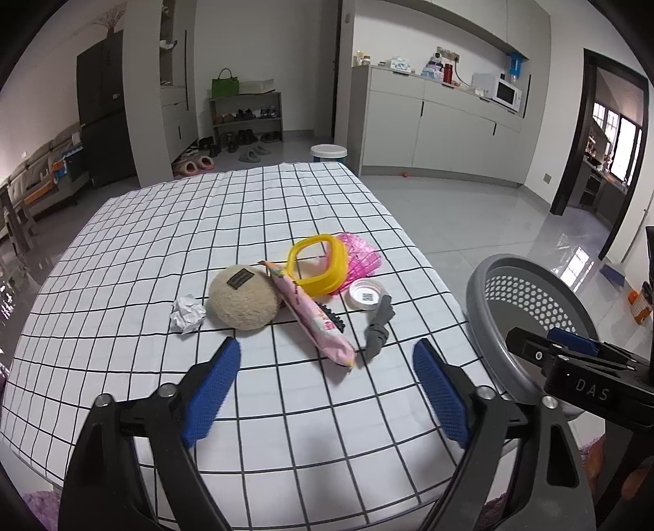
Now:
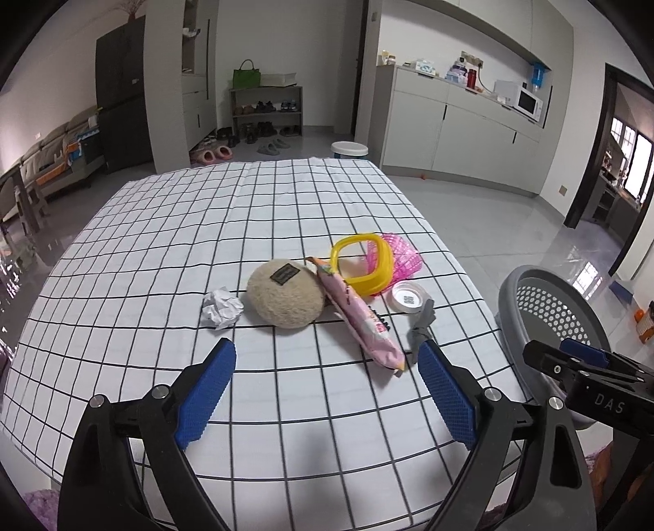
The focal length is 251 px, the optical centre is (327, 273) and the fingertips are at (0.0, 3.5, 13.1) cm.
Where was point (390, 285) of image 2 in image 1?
[346, 283]
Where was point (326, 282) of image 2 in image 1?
[279, 284]
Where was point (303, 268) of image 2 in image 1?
[258, 272]
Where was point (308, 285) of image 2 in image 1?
[261, 288]
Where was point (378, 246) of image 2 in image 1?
[331, 246]
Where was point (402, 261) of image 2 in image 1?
[359, 259]
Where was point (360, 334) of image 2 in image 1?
[311, 332]
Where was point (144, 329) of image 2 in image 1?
[122, 337]
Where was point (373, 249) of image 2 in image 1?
[328, 249]
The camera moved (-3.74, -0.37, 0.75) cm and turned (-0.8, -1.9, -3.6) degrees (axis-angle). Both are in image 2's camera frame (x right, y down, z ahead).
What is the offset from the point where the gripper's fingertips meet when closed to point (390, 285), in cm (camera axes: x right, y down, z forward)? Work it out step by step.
Same point in image 1: (346, 283)
Lens distortion: small
Without the rotation = (346, 283) rotated by (0.8, 1.9, 3.6) degrees = (354, 281)
Parallax in x = 354 − 390 = -36 px
Pixels from centre = 354 − 327 = 27 px
Depth = (focal length × move right − pixels from centre × move ahead) / parallax = (251 × (-3.74) − 27 × 0.75) / (-36) = (-938.74 − 20.25) / (-36) = -958.99 / (-36) = 26.6 cm
Right of the camera = (x − centre x) × depth / focal length = (390 − 327) × 26.6 / 251 = 6.7 cm
Down from the camera = (y − centre y) × depth / focal length = (285 − 273) × 26.6 / 251 = 1.3 cm
From the fingertips = (right, down, depth) − fingertips = (6.7, 1.3, 26.6) − (0.0, 3.5, 13.1) = (6.7, -2.2, 13.5) cm
Would the fingertips close on that exact spot? no
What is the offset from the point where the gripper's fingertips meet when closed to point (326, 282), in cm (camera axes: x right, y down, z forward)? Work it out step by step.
Same point in image 1: (279, 284)
Lens distortion: small
Without the rotation = (279, 284) rotated by (0.8, 1.9, 3.6) degrees = (287, 278)
Parallax in x = 287 − 326 = -39 px
Pixels from centre = 287 − 327 = -40 px
Depth = (focal length × move right − pixels from centre × move ahead) / parallax = (251 × (-3.74) − (-40) × 0.75) / (-39) = (-938.74 − (-30)) / (-39) = -908.74 / (-39) = 23.3 cm
Right of the camera = (x − centre x) × depth / focal length = (326 − 327) × 23.3 / 251 = -0.1 cm
Down from the camera = (y − centre y) × depth / focal length = (282 − 273) × 23.3 / 251 = 0.8 cm
From the fingertips = (right, down, depth) − fingertips = (-0.1, 0.8, 23.3) − (0.0, 3.5, 13.1) = (-0.1, -2.7, 10.2) cm
Would the fingertips close on that exact spot? no
